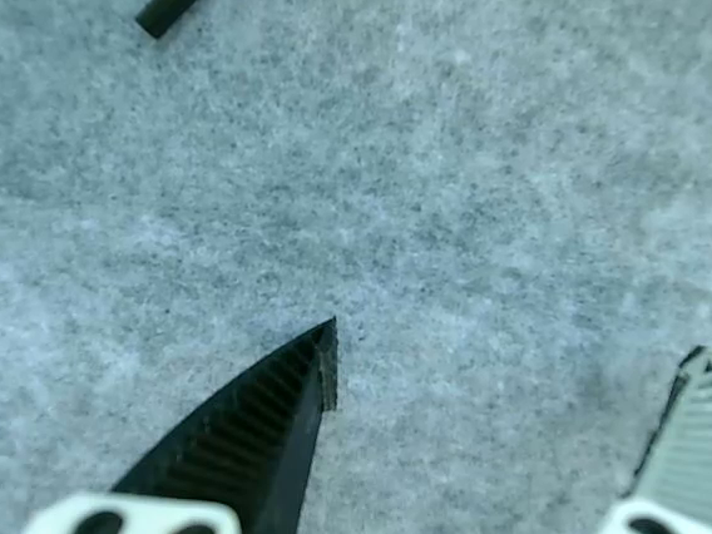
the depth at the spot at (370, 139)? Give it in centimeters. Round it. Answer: 11 centimeters.
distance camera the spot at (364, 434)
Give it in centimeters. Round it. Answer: 13 centimeters.
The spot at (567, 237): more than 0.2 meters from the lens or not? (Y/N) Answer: N.
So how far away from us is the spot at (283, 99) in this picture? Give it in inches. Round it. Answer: 4 inches.
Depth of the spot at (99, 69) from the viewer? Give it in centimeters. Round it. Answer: 11 centimeters.
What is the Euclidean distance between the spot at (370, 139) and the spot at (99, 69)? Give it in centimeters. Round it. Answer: 5 centimeters.
